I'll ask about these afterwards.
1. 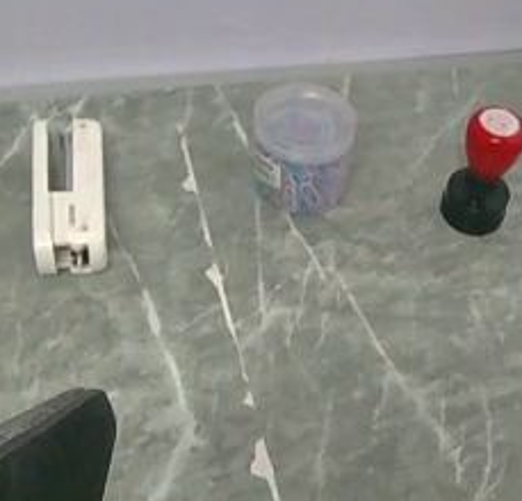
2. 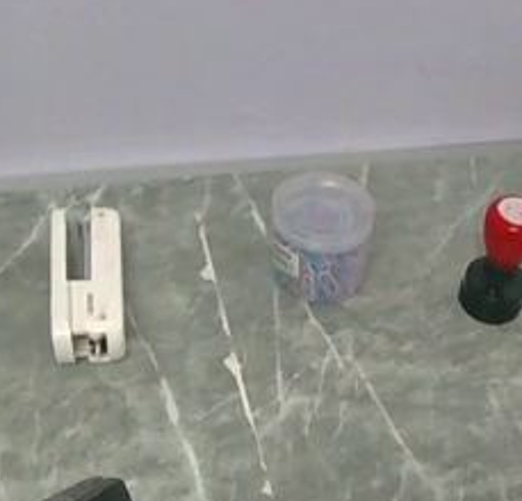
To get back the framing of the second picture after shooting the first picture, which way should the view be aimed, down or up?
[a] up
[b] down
[a]
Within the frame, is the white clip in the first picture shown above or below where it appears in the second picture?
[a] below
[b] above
[b]
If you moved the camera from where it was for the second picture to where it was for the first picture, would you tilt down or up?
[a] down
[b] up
[a]
